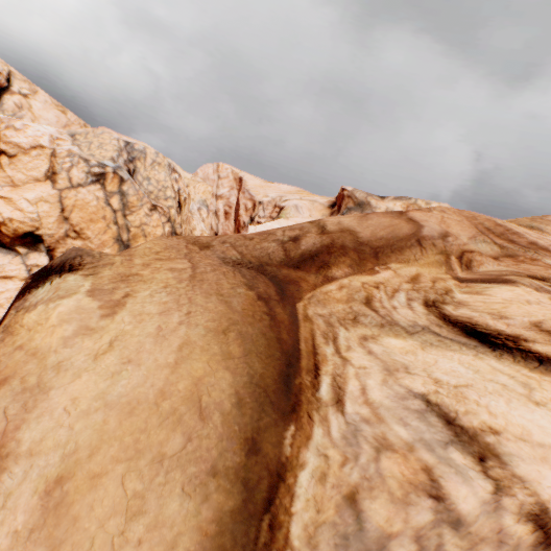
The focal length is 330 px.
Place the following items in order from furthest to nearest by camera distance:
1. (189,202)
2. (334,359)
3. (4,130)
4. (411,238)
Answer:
1. (189,202)
2. (4,130)
3. (411,238)
4. (334,359)

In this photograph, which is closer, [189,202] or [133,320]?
[133,320]

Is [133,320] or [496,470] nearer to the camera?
[496,470]

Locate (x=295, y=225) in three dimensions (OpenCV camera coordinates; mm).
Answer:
(387, -980, 6837)

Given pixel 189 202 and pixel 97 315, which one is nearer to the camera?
pixel 97 315

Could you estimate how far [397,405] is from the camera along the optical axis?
2964 mm

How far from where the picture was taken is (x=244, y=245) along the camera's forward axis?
6353 millimetres

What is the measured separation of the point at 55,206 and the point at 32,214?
1.78m

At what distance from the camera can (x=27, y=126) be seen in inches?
1009

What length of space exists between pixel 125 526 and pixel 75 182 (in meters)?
30.9

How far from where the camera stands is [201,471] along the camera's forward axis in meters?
2.03

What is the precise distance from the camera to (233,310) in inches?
139

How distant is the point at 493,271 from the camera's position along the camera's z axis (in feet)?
20.1

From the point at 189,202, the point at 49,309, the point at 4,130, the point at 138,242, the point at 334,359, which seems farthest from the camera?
the point at 189,202

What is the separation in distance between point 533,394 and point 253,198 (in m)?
44.6

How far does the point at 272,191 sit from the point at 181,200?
14883mm

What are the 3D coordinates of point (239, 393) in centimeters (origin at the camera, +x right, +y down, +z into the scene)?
(-29, 95, 260)

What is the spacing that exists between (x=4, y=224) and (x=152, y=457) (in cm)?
2897

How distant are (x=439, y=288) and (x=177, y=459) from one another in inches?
191

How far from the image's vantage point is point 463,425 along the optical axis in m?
2.68

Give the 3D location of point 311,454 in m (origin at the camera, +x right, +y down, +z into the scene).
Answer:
(0.26, 1.32, 2.41)

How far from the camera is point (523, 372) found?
3287 mm

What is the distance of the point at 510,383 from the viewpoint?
3.12 meters
